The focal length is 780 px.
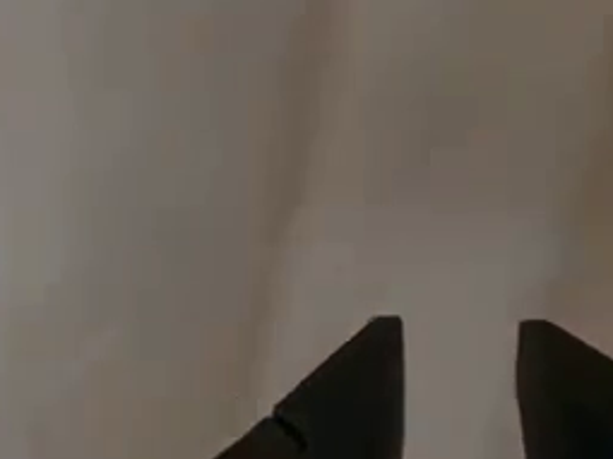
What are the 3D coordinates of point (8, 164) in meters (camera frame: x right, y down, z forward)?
(-0.058, -0.013, 0.161)

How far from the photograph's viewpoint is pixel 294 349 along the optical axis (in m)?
0.161

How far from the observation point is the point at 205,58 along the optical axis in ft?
0.469

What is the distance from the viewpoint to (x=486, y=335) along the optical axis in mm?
150

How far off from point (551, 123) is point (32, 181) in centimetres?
10.1

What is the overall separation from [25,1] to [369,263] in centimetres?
7.9

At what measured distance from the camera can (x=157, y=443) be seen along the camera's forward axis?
17.9cm

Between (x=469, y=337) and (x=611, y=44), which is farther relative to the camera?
(x=469, y=337)

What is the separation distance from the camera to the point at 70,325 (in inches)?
6.78

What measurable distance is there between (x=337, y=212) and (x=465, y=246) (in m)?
0.025

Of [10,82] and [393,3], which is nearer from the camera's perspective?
[393,3]

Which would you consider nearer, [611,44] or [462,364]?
[611,44]

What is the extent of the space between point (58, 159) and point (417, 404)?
0.284ft

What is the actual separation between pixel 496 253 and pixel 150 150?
6.8 cm

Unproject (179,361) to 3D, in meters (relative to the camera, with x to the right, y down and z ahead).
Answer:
(-0.026, 0.028, 0.169)

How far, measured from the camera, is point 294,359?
16.2cm

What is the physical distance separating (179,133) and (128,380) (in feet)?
0.191

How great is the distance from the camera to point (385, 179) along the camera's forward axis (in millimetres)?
143

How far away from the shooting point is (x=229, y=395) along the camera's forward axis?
16.9cm

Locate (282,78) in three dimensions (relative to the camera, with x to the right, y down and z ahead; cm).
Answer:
(-0.4, -2.7, 14.1)

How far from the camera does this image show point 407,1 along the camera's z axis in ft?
0.428
